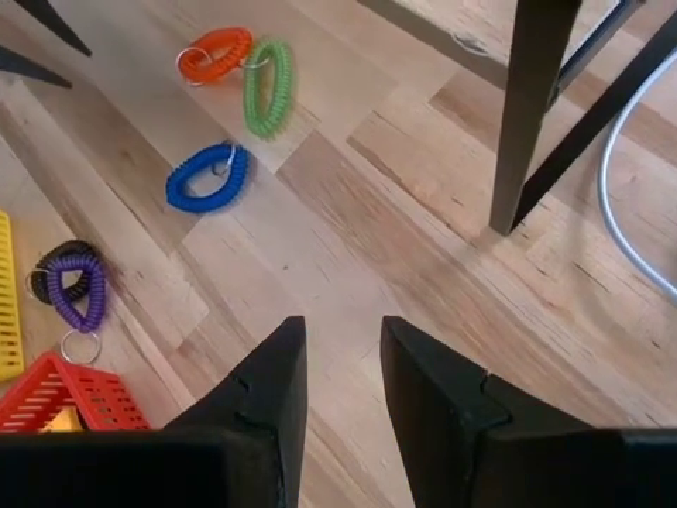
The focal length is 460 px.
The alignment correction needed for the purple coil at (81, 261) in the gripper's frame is 0.16 m left and 0.06 m down.
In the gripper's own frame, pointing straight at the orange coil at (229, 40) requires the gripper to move up.
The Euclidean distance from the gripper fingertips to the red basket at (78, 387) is 0.20 m.
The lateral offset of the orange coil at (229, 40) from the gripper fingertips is 0.06 m left.
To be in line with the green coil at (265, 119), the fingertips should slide 0.04 m left.
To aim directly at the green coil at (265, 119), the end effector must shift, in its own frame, up.
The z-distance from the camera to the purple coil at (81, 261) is 0.31 m.
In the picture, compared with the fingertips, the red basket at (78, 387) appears lower.
